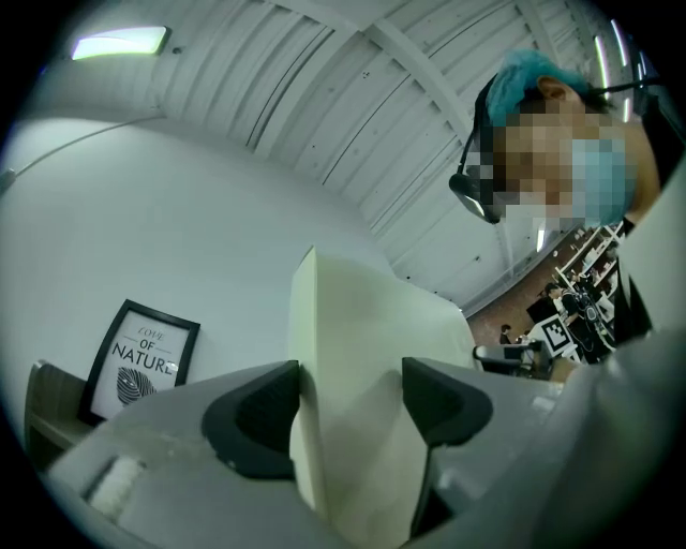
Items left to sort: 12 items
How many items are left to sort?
There are 12 items left to sort.

camera to the board located at (x=354, y=323) distance pls
(Unit: inches)
4.5 inches

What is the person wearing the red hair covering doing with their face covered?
The hair covering is blue rather than red, and the person is wearing a face mask.

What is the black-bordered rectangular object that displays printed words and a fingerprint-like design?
It is a framed print.

What's the range from the camera to pixel (x=415, y=136), in inches?
44.5 inches

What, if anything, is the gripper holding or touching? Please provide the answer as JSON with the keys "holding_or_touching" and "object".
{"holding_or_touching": true, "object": "pale cream flat-sided item"}

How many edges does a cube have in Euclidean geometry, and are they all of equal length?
A cube has twelve edges, all of equal length.

